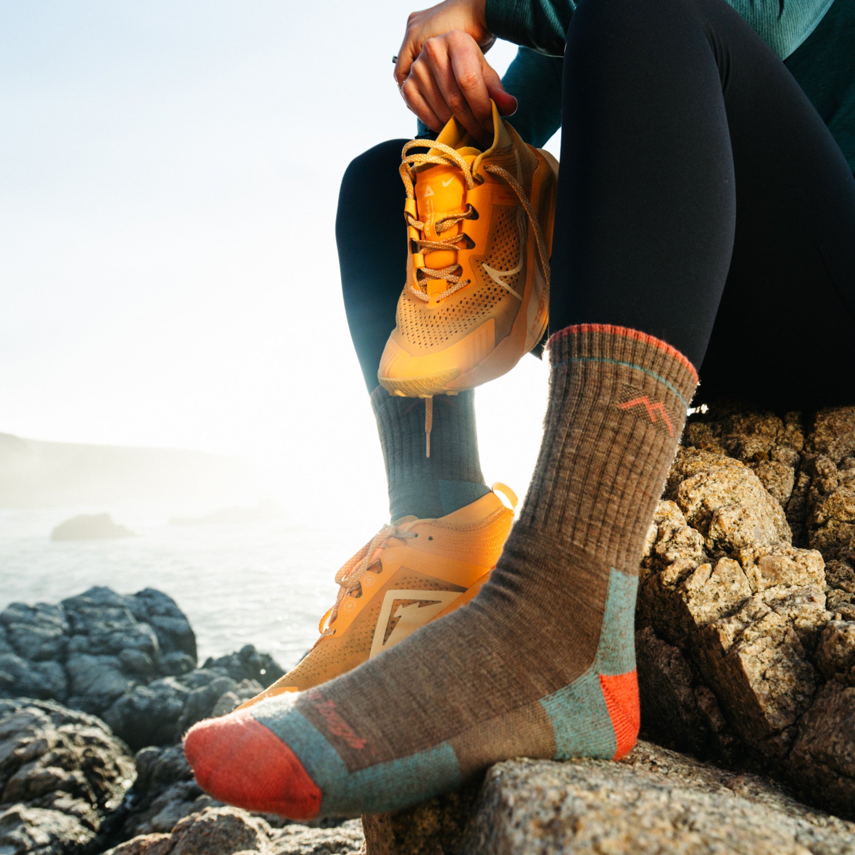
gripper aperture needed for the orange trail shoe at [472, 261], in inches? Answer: 3.8
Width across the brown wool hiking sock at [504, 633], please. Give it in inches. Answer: 4.2
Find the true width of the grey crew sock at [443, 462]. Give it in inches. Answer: 3.6
